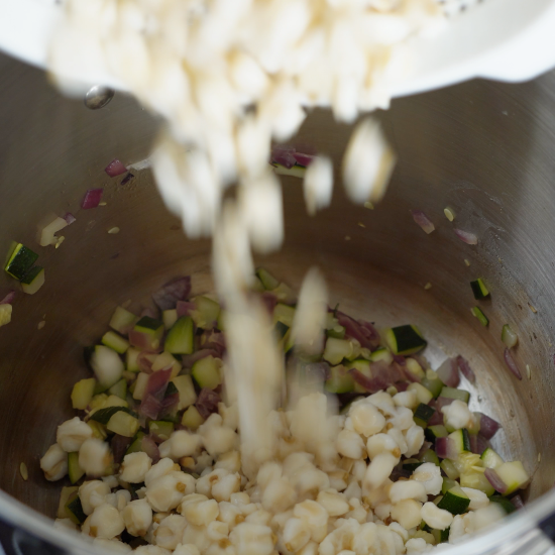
Q: The diced red onion located at <154, 394>: how long? Use a full sentence.
A: At full length, the diced red onion located at <154, 394> measures close to 20 mm.
Q: I'd like the distance from the camera to the diced zucchini located at <108, 414>. Use a full sentence.
A: The range from the camera to the diced zucchini located at <108, 414> is 366 mm.
Q: The diced red onion located at <154, 394> is how far from the camera? Use a full sentence.
A: In this image, the depth of the diced red onion located at <154, 394> is roughly 377 mm.
Q: What's the 3D distance the diced zucchini located at <108, 414> to the diced red onion located at <154, 394>? Use a full sentence.
A: The real-world distance between the diced zucchini located at <108, 414> and the diced red onion located at <154, 394> is approximately 20 mm.
